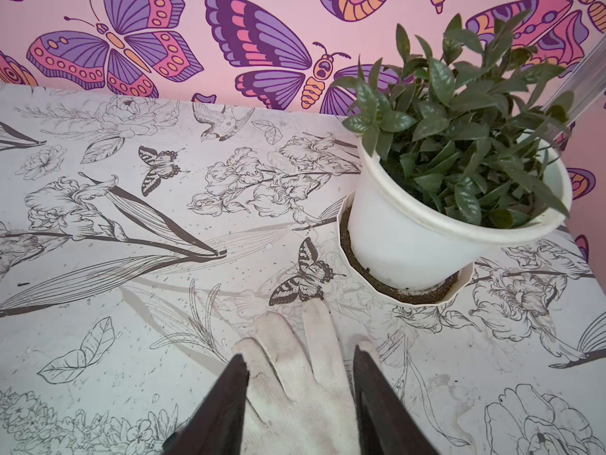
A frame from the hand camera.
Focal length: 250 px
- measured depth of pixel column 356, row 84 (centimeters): 17.2
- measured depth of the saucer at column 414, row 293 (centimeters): 29.2
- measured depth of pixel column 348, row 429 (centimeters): 22.1
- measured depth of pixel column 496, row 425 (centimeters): 23.6
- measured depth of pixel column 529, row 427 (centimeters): 23.7
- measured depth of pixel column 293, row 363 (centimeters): 24.6
